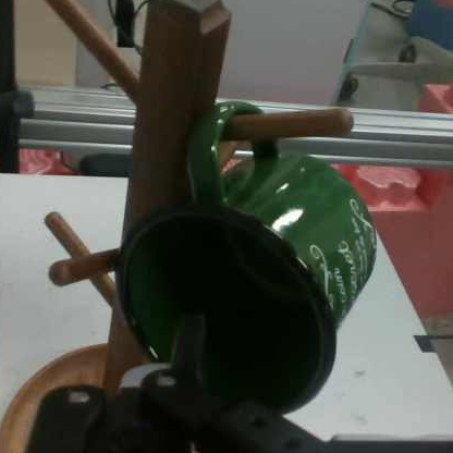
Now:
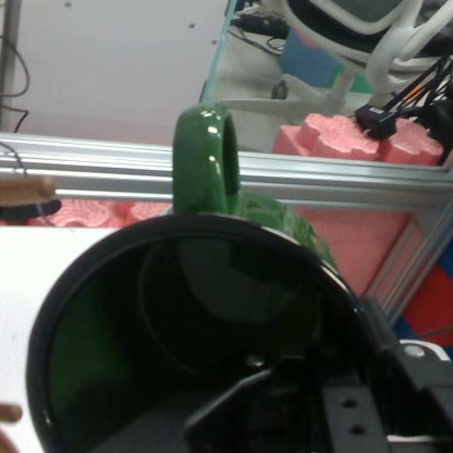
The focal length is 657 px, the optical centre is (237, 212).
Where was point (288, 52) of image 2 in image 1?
[415, 14]
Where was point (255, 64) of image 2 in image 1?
[380, 29]
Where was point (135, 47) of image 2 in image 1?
[284, 6]
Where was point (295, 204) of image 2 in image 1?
[447, 165]
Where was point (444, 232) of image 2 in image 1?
out of view
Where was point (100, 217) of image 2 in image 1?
hidden
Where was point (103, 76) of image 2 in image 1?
[252, 37]
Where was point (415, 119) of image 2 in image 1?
out of view
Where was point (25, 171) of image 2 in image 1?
hidden
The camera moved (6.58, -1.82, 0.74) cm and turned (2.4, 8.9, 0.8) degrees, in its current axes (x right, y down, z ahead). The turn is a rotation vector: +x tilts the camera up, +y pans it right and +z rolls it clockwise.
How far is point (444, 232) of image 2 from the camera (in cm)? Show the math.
Same point in image 1: out of view, so can't triangulate
Depth by eye ≈ 121.2 cm
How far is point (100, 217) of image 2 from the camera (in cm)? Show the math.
Same point in image 1: hidden, so can't triangulate
Depth by eye ≈ 104.3 cm
